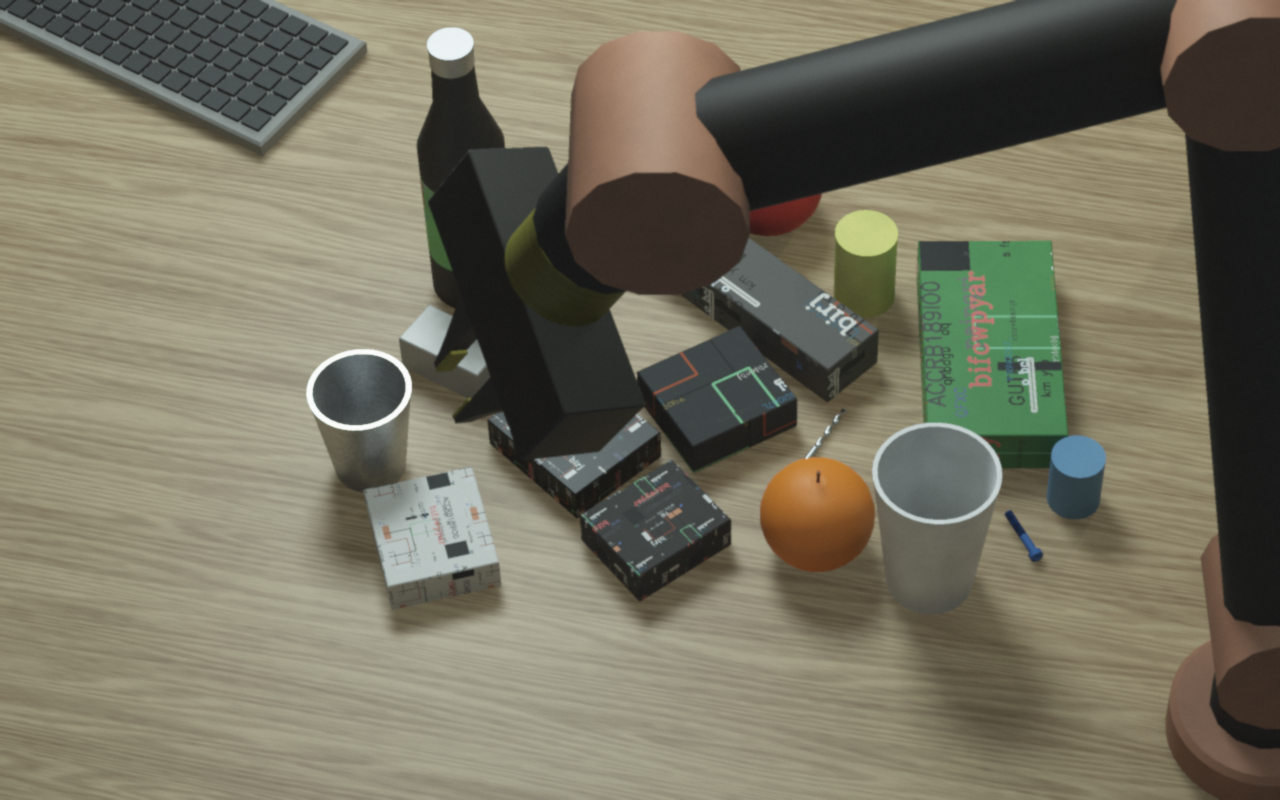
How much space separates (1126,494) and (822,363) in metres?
0.22

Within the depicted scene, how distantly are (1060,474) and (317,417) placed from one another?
0.49 meters

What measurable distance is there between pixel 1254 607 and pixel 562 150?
0.71 m

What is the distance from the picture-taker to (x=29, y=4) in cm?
237.5

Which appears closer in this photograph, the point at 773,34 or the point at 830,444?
the point at 830,444

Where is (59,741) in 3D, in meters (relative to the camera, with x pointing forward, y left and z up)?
(1.960, 0.368, -0.216)

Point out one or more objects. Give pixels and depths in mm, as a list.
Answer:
- cup (363, 416): 2093 mm

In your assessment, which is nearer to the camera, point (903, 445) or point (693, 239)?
point (693, 239)

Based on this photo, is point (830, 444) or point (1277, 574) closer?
point (1277, 574)

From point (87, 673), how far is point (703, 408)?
1.452 feet

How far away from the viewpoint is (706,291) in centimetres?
215.5

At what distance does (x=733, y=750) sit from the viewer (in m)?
1.94

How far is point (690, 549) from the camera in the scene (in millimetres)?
2014

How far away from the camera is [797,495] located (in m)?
1.99

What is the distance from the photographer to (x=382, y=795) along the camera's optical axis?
1.93 metres

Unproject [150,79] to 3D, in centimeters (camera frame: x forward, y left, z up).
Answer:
(232.0, 36.7, 24.0)

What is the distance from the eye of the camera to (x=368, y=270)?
7.253 ft

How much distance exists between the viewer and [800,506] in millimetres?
1982
